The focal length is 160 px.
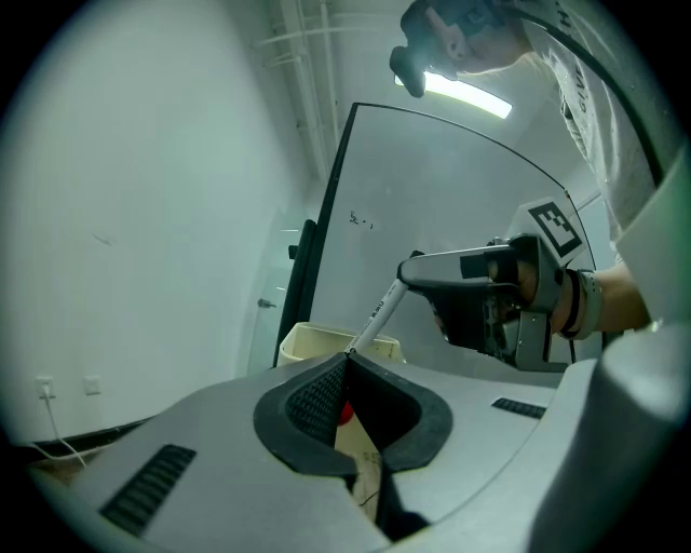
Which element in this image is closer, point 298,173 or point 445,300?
point 445,300

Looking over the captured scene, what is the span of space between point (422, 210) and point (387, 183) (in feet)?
0.306

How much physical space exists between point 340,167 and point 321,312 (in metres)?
0.305

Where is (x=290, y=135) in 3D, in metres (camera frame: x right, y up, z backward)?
(-0.772, 1.984, -1.836)

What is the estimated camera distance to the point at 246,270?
1506 mm

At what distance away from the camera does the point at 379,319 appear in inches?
5.93

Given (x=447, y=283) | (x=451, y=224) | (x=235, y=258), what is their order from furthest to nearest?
1. (x=235, y=258)
2. (x=451, y=224)
3. (x=447, y=283)

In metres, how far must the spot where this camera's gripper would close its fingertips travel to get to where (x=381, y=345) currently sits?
0.074

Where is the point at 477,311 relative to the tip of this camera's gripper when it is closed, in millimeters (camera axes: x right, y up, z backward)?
(134, 14, -34)

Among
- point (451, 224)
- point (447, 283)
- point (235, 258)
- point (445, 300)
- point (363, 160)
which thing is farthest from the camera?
point (235, 258)

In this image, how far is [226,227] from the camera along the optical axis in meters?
1.182

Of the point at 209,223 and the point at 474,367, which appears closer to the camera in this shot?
the point at 474,367

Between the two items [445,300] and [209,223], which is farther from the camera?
[209,223]

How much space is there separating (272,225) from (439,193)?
1936 mm

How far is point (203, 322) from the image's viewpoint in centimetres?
102.2

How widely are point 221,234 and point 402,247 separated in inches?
57.46

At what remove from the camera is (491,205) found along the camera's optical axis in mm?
298

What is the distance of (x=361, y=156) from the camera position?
334 mm

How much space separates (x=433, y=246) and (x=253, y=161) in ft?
6.122

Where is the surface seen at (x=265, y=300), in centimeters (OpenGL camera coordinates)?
(-92.6, -30.3, -175.7)

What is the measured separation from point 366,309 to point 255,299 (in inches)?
69.99

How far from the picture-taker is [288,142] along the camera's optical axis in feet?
6.013

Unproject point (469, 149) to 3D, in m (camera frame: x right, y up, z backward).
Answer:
(0.390, 0.395, -0.362)

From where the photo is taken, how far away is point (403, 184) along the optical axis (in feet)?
1.008

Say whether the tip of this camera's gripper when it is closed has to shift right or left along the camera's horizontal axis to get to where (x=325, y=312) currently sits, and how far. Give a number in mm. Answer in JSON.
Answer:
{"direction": "left", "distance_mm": 38}

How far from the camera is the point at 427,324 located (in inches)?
9.11

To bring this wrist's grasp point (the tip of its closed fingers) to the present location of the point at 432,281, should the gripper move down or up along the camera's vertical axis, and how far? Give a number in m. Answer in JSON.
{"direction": "up", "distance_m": 0.047}
